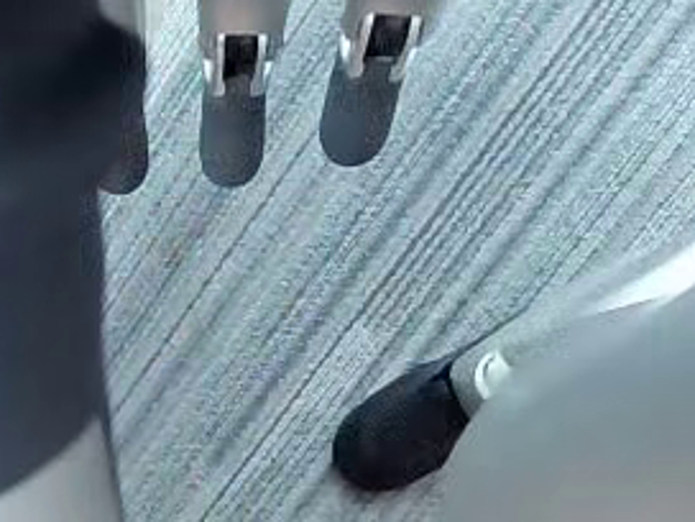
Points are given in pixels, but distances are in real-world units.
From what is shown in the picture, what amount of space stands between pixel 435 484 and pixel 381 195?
21.9cm

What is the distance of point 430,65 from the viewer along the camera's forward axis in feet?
2.085

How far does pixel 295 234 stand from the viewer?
0.628 metres

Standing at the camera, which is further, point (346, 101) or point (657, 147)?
point (657, 147)

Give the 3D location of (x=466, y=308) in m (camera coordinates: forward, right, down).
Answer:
(0.604, 0.081, 0.036)

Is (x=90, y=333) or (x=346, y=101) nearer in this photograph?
(x=90, y=333)

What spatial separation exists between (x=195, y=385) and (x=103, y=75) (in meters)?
0.591

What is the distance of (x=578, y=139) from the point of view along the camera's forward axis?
61.5 centimetres

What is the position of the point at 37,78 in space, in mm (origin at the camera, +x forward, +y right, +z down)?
(44, -18, -11)

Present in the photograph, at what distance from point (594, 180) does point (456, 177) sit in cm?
8.9

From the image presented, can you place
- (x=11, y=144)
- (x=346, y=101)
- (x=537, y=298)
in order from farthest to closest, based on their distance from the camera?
1. (x=537, y=298)
2. (x=346, y=101)
3. (x=11, y=144)

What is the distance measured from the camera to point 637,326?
0.139 meters

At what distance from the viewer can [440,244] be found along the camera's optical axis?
0.614 m

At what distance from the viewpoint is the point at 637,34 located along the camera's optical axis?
62.1 cm

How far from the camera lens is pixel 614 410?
0.131 m

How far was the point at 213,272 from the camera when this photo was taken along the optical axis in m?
0.632

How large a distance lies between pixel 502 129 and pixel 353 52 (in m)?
0.463

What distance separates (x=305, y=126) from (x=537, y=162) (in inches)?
6.67

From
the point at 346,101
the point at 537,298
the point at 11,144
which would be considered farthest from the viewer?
the point at 537,298

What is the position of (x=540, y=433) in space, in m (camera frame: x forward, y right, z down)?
(0.135, 0.030, 0.028)

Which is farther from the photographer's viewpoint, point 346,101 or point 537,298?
point 537,298

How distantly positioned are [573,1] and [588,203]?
14.4 centimetres

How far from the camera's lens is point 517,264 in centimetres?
60.6
